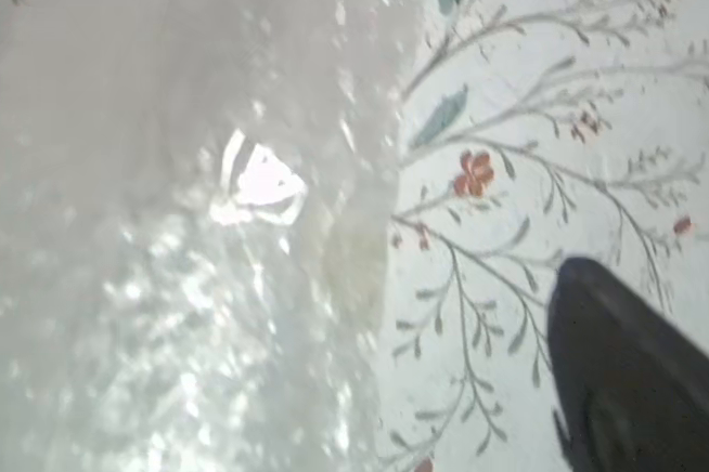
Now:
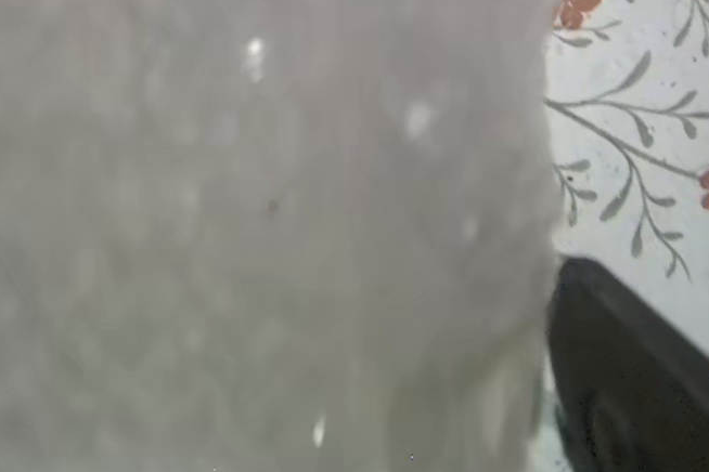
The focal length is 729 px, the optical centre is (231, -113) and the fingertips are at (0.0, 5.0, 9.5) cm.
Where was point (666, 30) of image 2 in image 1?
[538, 201]
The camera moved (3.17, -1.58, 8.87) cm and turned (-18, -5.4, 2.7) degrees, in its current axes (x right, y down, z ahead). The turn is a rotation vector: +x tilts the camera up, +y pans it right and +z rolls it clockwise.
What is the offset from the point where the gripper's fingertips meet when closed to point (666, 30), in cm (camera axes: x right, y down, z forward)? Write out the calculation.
Same point in image 1: (538, 201)
Lens distortion: small, but non-square pixels can throw off triangulation
Estimated depth ≈ 16.6 cm
Right of the camera ≈ 10.0 cm
Down from the camera ≈ 3.1 cm
Offset = (right, down, depth) − fingertips = (10.0, 3.1, 16.6) − (0.0, 5.0, 9.5) = (10.0, -1.9, 7.1) cm
If I closed now, would that point be between the fingertips? no
